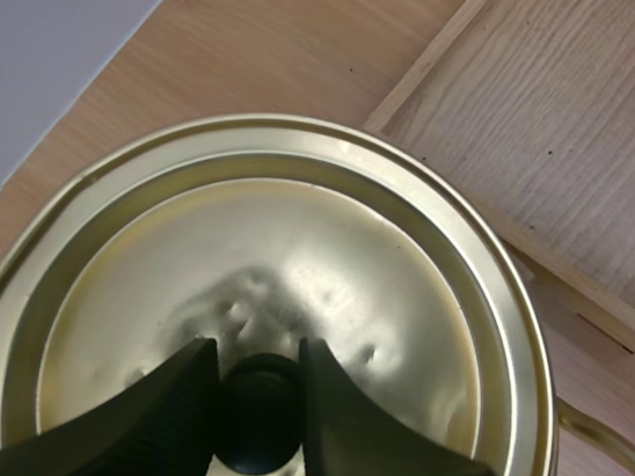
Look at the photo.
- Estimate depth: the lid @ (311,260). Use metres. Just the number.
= 0.144
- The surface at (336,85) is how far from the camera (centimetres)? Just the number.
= 24.2
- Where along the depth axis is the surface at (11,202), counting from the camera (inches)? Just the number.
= 9.6
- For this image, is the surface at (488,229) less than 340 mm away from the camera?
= yes
